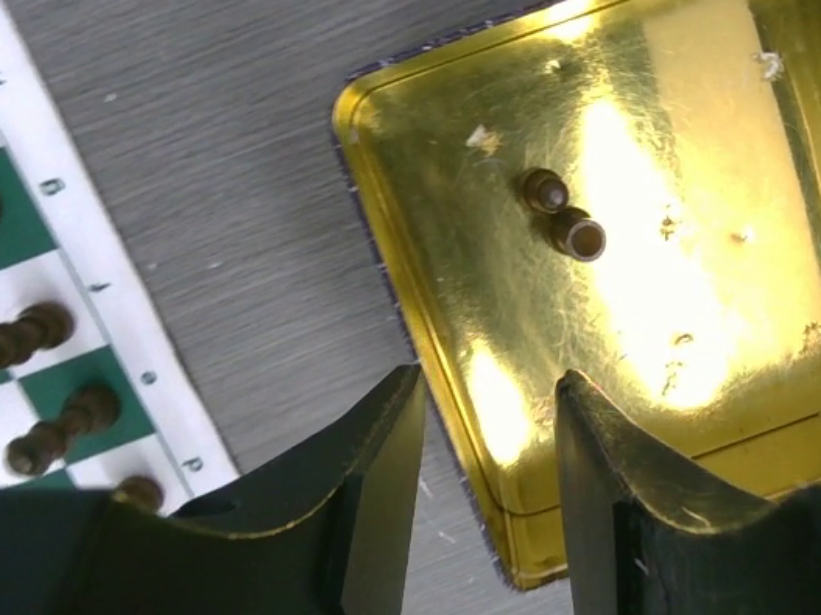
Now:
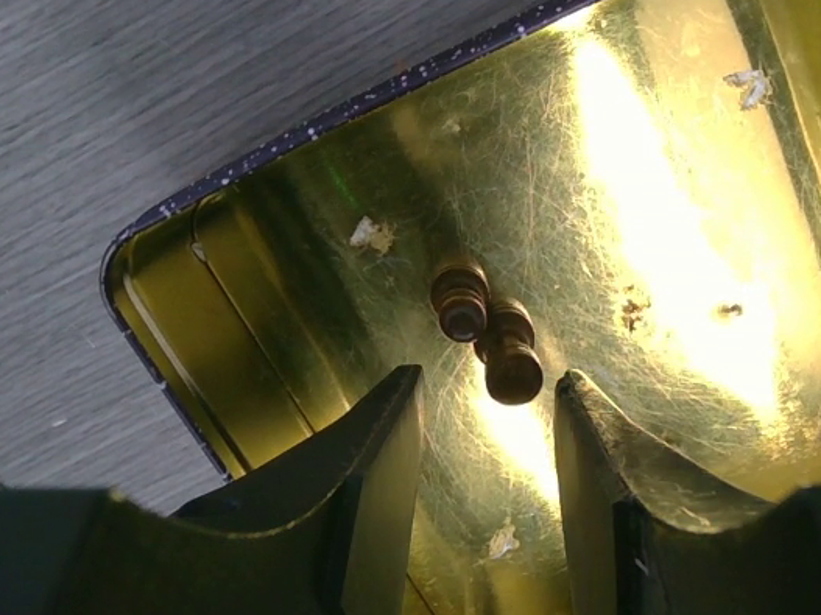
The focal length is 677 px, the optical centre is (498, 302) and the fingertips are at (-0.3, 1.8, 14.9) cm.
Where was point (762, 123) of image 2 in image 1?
[772, 93]
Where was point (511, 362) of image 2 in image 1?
[581, 232]
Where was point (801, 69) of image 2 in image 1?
[805, 56]
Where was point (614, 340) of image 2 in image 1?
[653, 246]
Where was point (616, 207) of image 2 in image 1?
[663, 143]
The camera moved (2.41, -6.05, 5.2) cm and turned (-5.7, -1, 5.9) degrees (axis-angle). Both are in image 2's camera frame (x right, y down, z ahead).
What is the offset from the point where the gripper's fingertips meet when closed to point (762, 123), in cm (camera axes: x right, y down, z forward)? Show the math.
In image 1: (772, 93)
Lens distortion: small
Without the rotation = (772, 93) rotated by (5.7, 1, -5.9) degrees = (769, -15)
Parallax in y = -15 - 123 = -138 px
Pixels from centre = -15 - 302 = -317 px
Depth = (focal length * move down - pixels from centre * move ahead) / parallax = (677 * (-6.05) - (-317) * 5.2) / (-138) = (-4095.85 - (-1648.4)) / (-138) = -2447.45 / (-138) = 17.7 cm
Right of the camera = (x - centre x) * depth / focal length = (762 - 498) * 17.7 / 677 = 6.9 cm
Down from the camera = (y - centre y) * depth / focal length = (123 - 302) * 17.7 / 677 = -4.7 cm
From the fingertips = (right, down, depth) - fingertips = (6.9, -4.7, 17.7) - (-0.3, 1.8, 14.9) = (7.2, -6.5, 2.8) cm
If I closed now, would that point be between the fingertips? no
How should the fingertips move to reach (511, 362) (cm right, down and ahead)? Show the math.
In image 1: (581, 232)
Lens distortion: small
Without the rotation = (581, 232) rotated by (5.7, 1, -5.9) degrees = (583, 154)
Parallax in y = 154 - 362 = -208 px
Pixels from centre = 154 - 302 = -148 px
Depth = (focal length * move down - pixels from centre * move ahead) / parallax = (677 * (-6.05) - (-148) * 5.2) / (-208) = (-4095.85 - (-769.6)) / (-208) = -3326.25 / (-208) = 16.0 cm
Right of the camera = (x - centre x) * depth / focal length = (511 - 498) * 16.0 / 677 = 0.3 cm
Down from the camera = (y - centre y) * depth / focal length = (362 - 302) * 16.0 / 677 = 1.4 cm
From the fingertips = (right, down, depth) - fingertips = (0.3, 1.4, 16.0) - (-0.3, 1.8, 14.9) = (0.6, -0.4, 1.1) cm
If I closed now, would that point be between the fingertips? maybe
